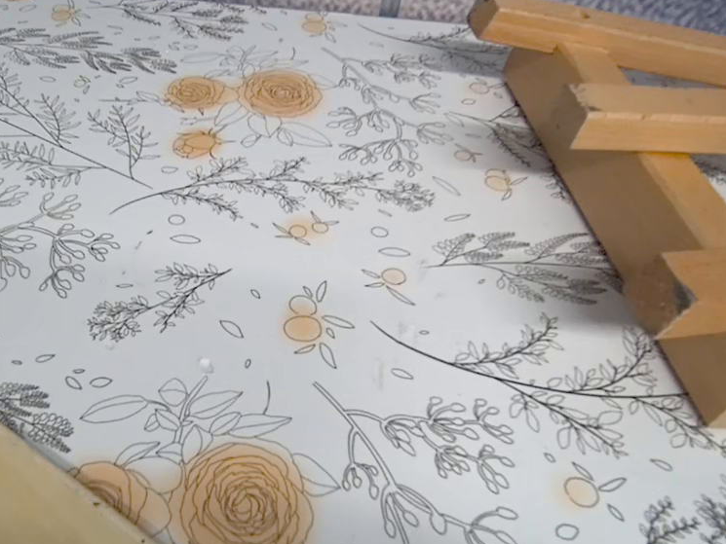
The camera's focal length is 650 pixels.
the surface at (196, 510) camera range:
0.174 metres
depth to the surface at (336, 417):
0.205 metres
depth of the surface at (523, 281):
0.261 metres
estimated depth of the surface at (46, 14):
0.342 metres
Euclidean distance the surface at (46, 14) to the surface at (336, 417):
0.278 metres
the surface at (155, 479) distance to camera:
0.177 metres
